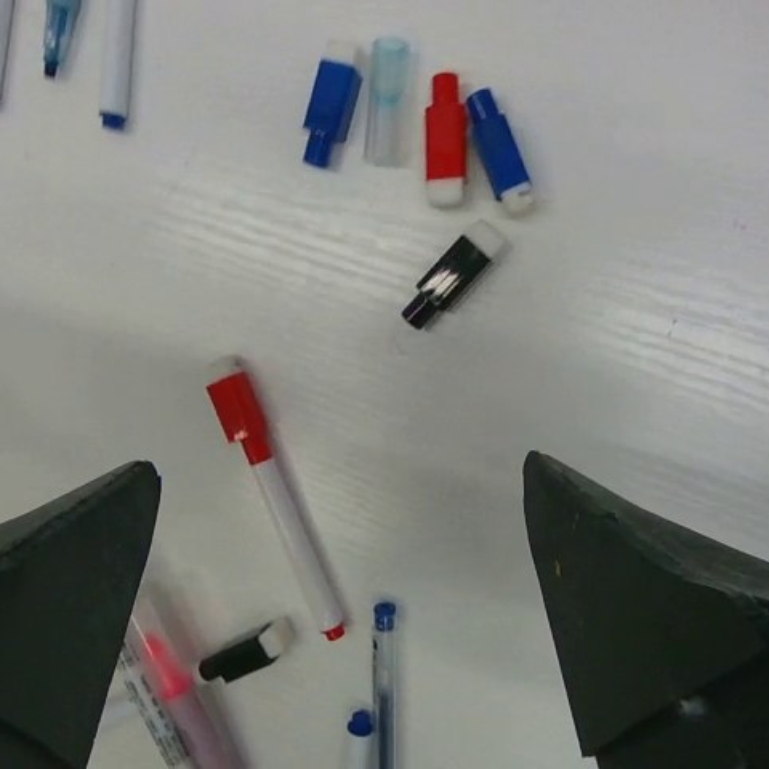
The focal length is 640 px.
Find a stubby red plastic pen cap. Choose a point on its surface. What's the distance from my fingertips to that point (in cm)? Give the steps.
Where the fingertips would meet: pixel (338, 470), depth ≈ 14.9 cm
Stubby red plastic pen cap: pixel (444, 116), depth ≈ 19.7 cm
Forward = object depth - fingertip depth = 19.7 - 14.9 = 4.8 cm
Right of the fingertips ≈ 3.2 cm
Down from the fingertips ≈ -10.5 cm
Distance = √(forward² + right² + down²) = √(4.8² + 3.2² + (-10.5)²) = 12.0 cm
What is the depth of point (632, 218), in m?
0.193
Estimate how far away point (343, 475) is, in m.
0.231
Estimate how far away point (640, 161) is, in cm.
19.1
